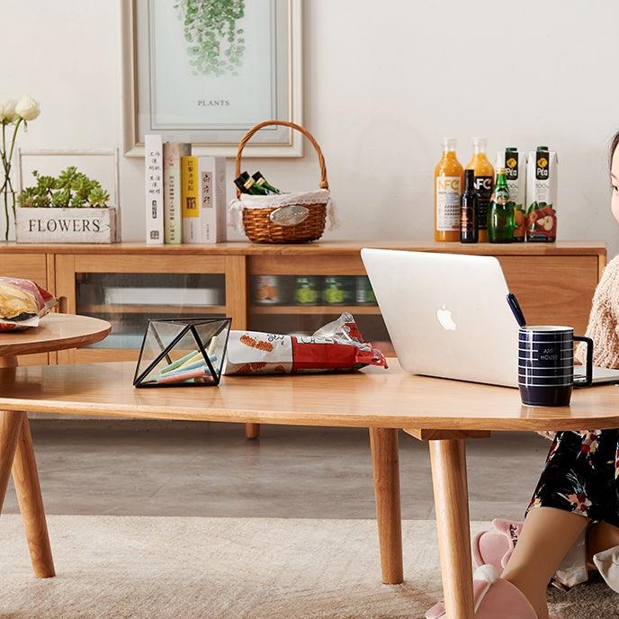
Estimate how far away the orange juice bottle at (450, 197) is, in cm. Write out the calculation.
Endpoints: (449, 138), (448, 242)
True size: about 31.5 cm
Size in the image = sqrt((449 - 448)^2 + (242 - 138)^2) = 104 px
Focal length: about 1100 px
Distance from the camera = focal length * true size / size in the image = 1100 * 31.5 / 104 = 333.2 cm
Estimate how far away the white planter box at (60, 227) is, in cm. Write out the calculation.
Endpoints: (16, 225), (116, 225)
True size: about 30.6 cm
Size in the image = 116 - 16 = 100 px
Distance from the camera = focal length * true size / size in the image = 1100 * 30.6 / 100 = 336.6 cm
